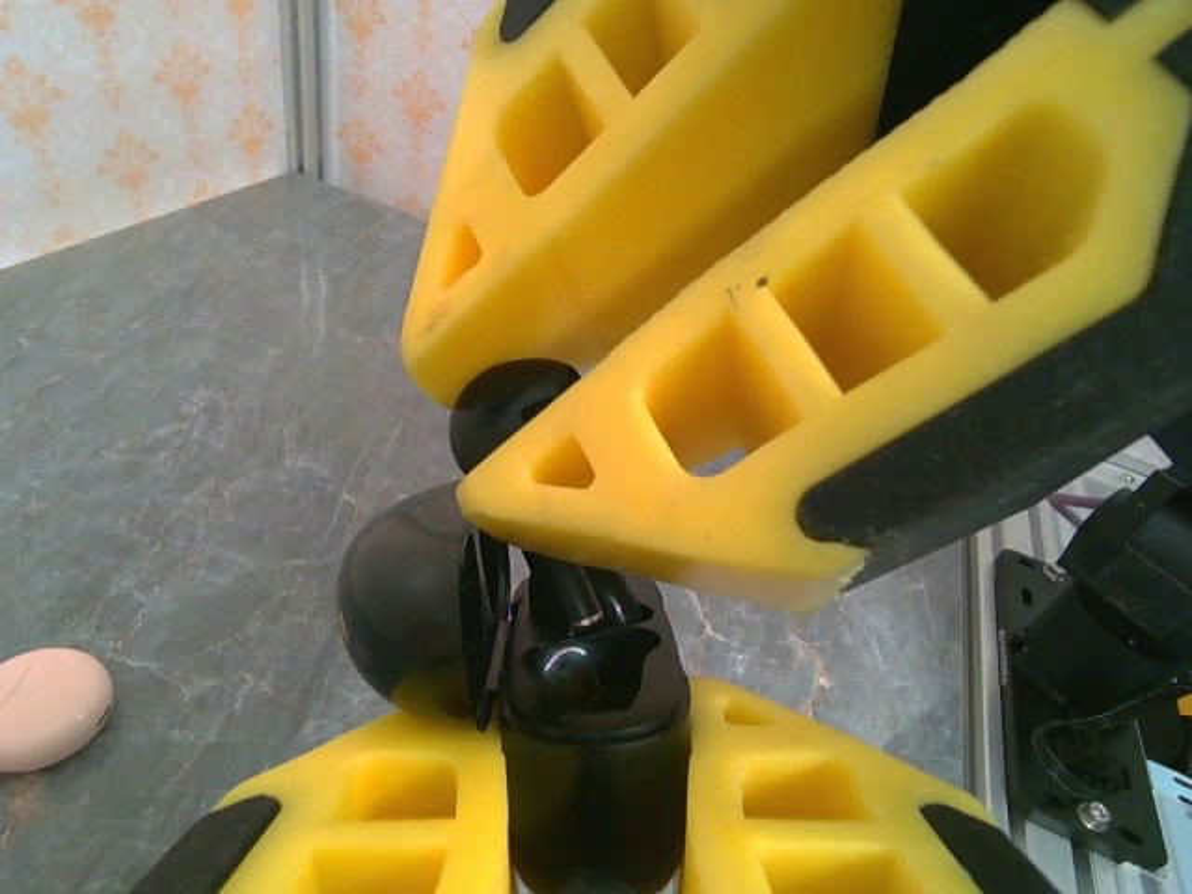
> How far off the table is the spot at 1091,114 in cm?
30.7 centimetres
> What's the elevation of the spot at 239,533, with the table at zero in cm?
0.0 centimetres
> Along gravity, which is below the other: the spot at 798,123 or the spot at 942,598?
the spot at 942,598
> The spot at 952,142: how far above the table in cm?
30.3 centimetres
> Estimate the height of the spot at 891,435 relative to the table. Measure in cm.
28.6 centimetres
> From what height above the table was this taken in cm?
31.2 centimetres
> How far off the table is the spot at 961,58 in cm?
30.4 centimetres
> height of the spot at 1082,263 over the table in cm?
30.0 centimetres
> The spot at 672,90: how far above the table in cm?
29.8 centimetres
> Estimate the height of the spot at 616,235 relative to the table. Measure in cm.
28.4 centimetres
